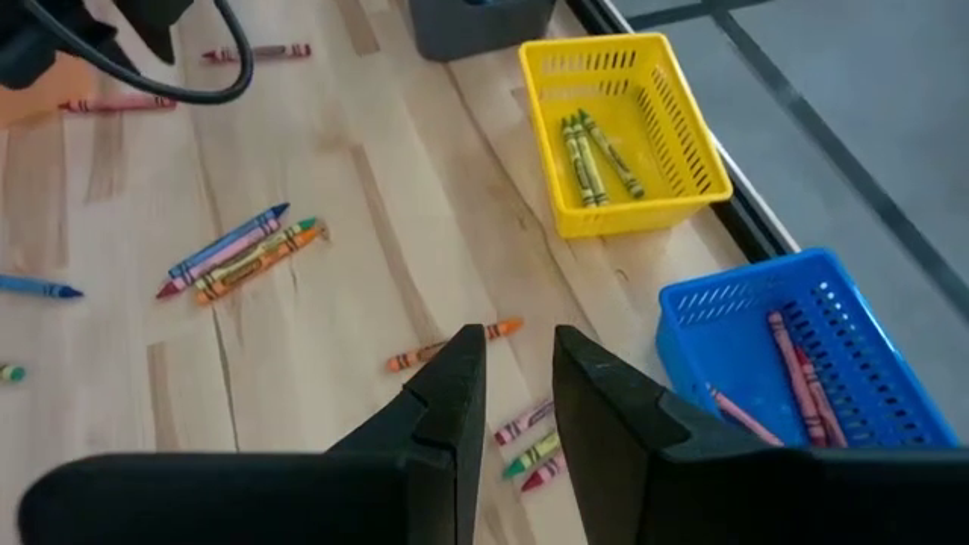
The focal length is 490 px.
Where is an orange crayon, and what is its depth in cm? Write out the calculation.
Location: (274, 252)
Endpoints: (196, 299), (315, 228)
Size in the image = √((315 - 196)² + (299 - 228)²) = 139 px
True size ≈ 9.0 cm
Distance = focal length · true size / size in the image = 490 · 9.0 / 139 = 31.7 cm
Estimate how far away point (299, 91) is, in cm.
41.3
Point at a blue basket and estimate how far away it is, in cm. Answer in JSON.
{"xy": [715, 339], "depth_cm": 32.0}
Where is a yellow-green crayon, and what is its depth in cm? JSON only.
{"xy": [627, 176], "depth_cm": 36.6}
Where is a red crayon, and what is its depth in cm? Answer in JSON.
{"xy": [223, 55], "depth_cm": 42.8}
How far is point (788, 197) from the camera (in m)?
1.382
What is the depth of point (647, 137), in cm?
38.8
